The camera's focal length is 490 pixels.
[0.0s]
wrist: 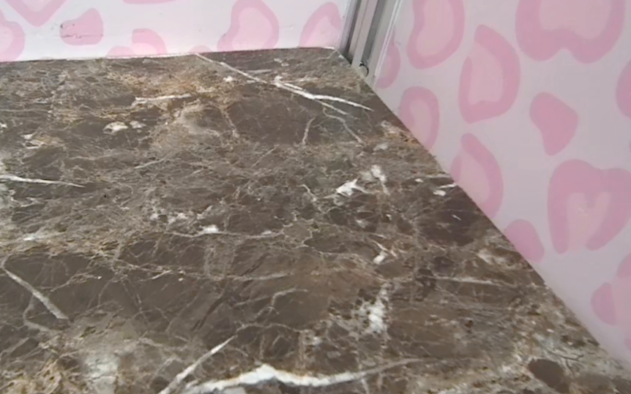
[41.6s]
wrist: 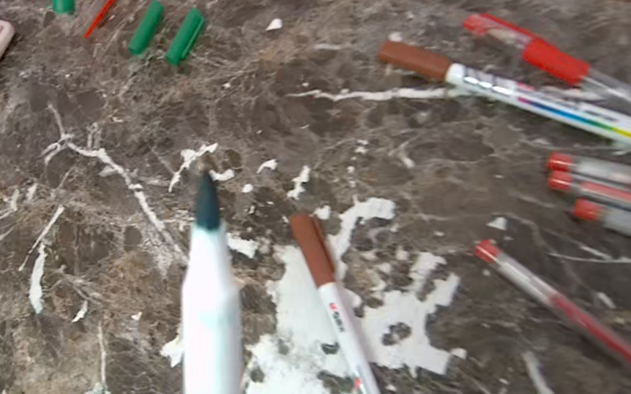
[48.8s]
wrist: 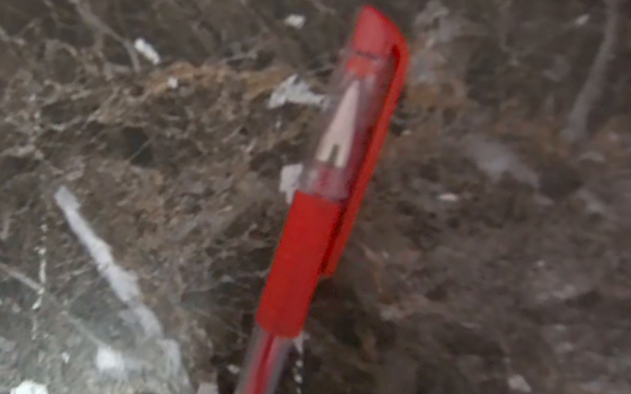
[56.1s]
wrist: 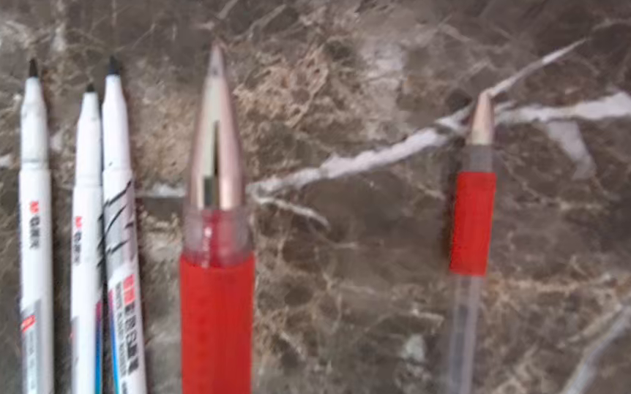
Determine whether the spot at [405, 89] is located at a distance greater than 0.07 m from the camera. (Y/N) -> Y.
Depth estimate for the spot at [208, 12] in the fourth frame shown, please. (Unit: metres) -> About 0.163 m.
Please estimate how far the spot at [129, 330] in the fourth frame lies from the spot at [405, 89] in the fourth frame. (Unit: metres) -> About 0.115 m.
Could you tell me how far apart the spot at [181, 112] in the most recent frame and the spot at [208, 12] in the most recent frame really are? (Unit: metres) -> About 0.033 m.
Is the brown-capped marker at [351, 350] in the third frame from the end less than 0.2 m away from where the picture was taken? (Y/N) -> N.
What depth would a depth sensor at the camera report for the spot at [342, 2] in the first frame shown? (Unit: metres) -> About 0.484 m.
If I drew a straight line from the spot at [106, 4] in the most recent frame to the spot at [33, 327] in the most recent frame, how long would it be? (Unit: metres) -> About 0.107 m.
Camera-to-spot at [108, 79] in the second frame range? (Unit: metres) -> About 0.378 m.
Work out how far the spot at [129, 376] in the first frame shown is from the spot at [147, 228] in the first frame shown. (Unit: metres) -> About 0.085 m.
